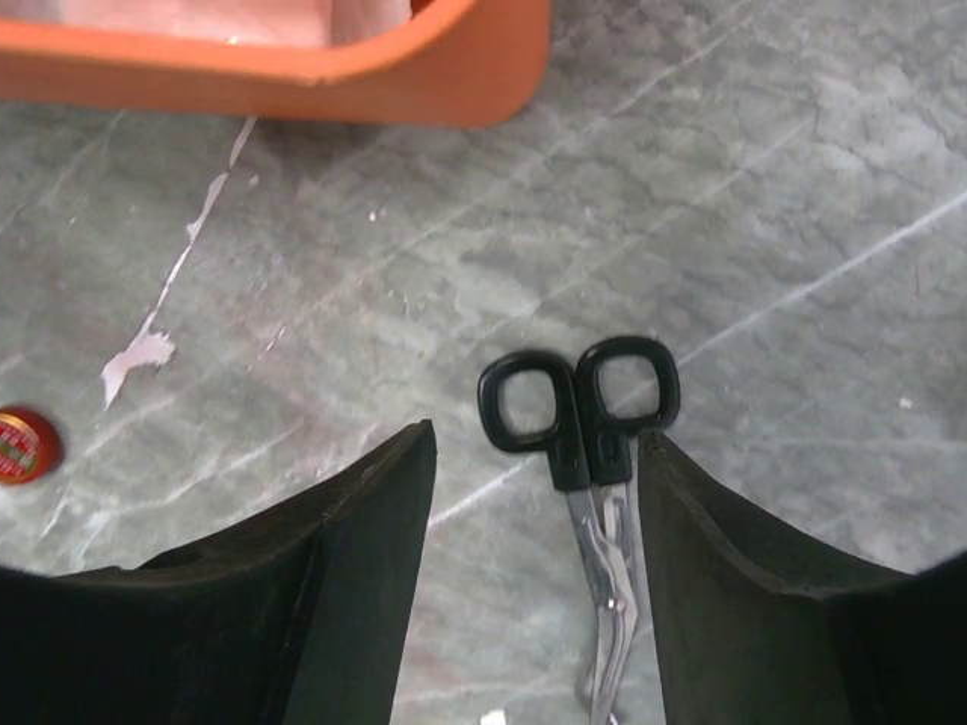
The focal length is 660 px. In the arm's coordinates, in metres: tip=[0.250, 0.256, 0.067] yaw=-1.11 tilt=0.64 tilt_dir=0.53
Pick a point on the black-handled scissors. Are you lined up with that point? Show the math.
Black-handled scissors: at (588, 453)
Spot straight below the gripper: (549, 378)
Gap right in the picture ≈ 0.012 m
Gap up in the picture ≈ -0.025 m
Picture right, in the arm's axes = (cos(yaw), sin(yaw)) = (cos(-1.11), sin(-1.11)) = (0.445, -0.896)
Picture up, in the arm's axes = (-sin(yaw), cos(yaw)) = (0.896, 0.445)
Move = gap right * picture right + gap up * picture up = 0.012 * (0.445, -0.896) + (-0.025) * (0.896, 0.445) = (-0.017, -0.022) m
Target = tip + move = (0.250, 0.256) + (-0.017, -0.022) = (0.233, 0.234) m
Length of the move = sqrt((-0.017)^2 + (-0.022)^2) = 0.028 m
Lined up (within 0.02 m)? 0.028 >= 0.02, so no
